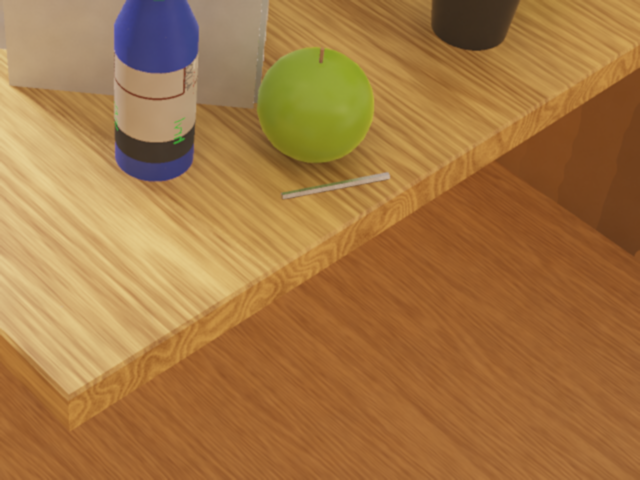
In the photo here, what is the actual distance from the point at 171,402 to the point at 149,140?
39.35 inches

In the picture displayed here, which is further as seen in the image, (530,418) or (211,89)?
(530,418)

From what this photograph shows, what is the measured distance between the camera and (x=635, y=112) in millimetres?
1938

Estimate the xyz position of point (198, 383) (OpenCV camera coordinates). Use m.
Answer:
(-0.158, 0.186, 1.817)

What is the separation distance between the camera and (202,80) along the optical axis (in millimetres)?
899

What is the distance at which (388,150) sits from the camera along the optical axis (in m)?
0.897

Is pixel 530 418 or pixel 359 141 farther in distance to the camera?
pixel 530 418

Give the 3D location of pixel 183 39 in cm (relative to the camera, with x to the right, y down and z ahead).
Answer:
(-7.7, -11.3, 79.1)

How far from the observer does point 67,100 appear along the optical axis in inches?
35.50

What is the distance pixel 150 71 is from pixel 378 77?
0.206 meters

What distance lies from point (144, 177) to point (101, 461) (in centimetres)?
93.1

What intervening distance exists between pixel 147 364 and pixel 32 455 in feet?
3.270

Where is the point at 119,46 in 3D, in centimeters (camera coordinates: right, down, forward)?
(-11.4, -11.0, 79.6)

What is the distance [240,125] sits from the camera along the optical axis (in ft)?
2.955

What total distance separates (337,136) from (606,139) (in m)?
1.227

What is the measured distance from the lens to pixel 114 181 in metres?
0.852

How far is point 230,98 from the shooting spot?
909 mm

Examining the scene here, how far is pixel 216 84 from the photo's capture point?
2.956ft

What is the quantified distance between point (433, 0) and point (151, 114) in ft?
0.841

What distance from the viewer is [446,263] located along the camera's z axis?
6.623 ft
